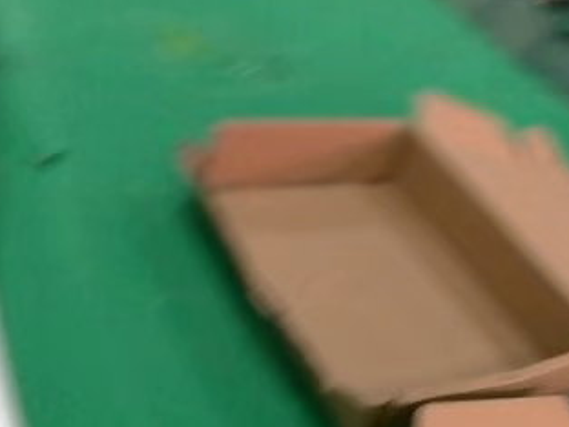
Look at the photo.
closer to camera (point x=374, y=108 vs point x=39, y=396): point x=39, y=396
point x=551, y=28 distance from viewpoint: 3781 millimetres
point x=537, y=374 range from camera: 395 millimetres
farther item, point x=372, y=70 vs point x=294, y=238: point x=372, y=70
